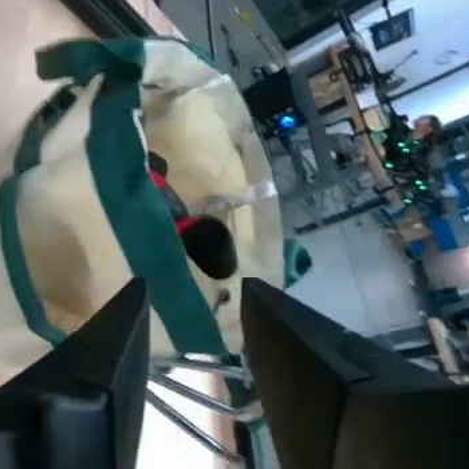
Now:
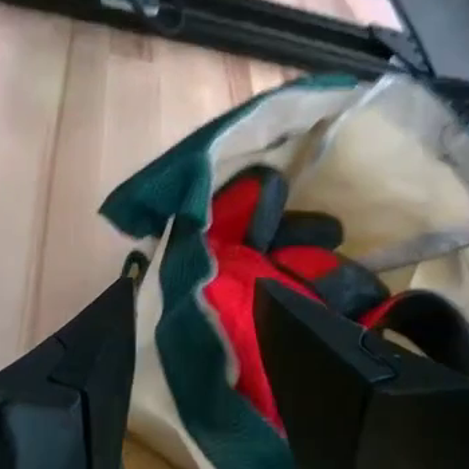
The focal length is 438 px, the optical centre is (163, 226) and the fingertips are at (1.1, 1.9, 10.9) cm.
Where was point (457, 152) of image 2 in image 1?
[246, 145]
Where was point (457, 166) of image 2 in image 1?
[243, 155]
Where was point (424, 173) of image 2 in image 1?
[222, 155]
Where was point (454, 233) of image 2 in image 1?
[230, 197]
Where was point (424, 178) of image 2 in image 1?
[221, 158]
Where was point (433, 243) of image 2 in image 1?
[215, 202]
